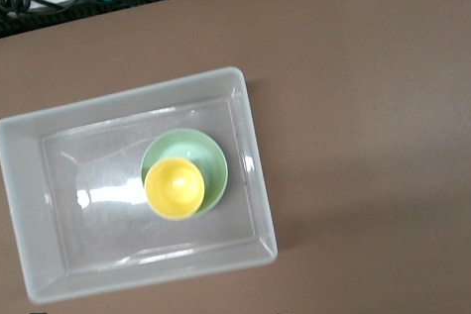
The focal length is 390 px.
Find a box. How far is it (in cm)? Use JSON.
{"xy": [24, 209], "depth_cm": 50.7}
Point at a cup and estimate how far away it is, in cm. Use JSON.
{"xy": [175, 190], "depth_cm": 48.7}
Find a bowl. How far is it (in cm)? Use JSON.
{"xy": [208, 154], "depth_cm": 54.5}
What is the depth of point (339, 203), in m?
0.550
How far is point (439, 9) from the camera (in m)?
0.532
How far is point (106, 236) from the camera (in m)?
0.579
